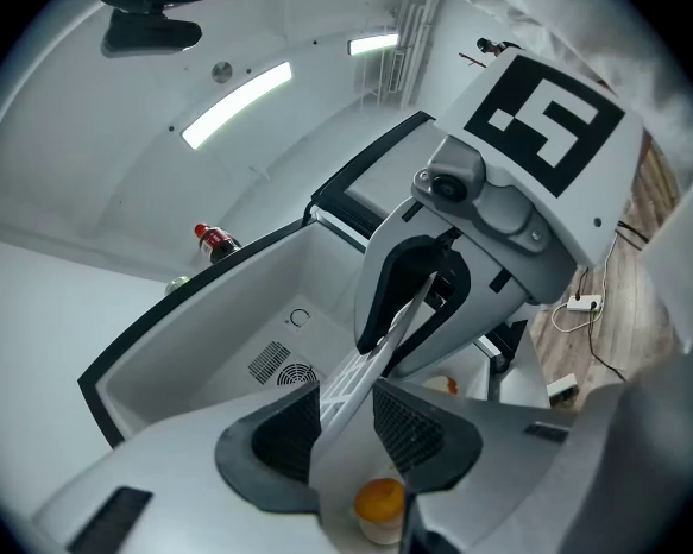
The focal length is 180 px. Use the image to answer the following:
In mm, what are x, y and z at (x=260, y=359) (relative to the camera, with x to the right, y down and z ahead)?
(-177, 171, 329)

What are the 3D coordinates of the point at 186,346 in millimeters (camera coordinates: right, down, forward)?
(-204, 87, 173)

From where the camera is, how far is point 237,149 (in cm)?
202.8

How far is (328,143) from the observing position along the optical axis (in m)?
3.025

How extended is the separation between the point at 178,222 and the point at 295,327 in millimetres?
2859

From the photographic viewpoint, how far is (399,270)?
0.416ft

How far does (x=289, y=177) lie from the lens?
112.65 inches

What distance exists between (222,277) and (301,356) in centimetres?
25.0

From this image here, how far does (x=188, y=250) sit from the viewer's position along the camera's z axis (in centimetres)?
231.5

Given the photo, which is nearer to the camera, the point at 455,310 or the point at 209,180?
the point at 455,310

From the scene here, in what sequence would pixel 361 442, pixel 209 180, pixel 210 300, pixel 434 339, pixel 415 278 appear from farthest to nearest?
1. pixel 209 180
2. pixel 361 442
3. pixel 210 300
4. pixel 415 278
5. pixel 434 339

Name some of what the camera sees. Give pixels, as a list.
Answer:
- shelf [356,382]
- orange-topped cup [377,507]

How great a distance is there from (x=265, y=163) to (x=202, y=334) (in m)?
3.365

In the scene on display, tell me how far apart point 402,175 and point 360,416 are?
1.614 ft

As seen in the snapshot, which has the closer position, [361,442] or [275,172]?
[361,442]

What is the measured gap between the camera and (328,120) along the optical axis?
120.06 inches

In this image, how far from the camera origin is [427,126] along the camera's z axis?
14.22 inches

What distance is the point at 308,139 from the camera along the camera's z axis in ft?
9.665
